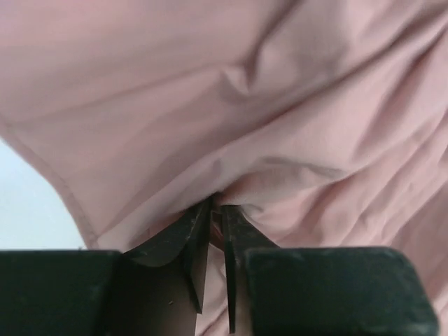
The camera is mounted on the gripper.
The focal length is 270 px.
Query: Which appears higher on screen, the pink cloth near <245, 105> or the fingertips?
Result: the pink cloth near <245, 105>
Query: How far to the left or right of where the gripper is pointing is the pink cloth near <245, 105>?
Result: right 1.5cm
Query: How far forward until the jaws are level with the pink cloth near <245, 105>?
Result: 2.0cm
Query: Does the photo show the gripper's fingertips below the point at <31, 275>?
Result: no
